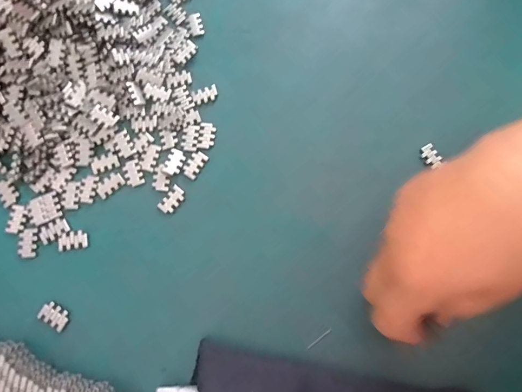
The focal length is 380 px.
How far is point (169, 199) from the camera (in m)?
0.272
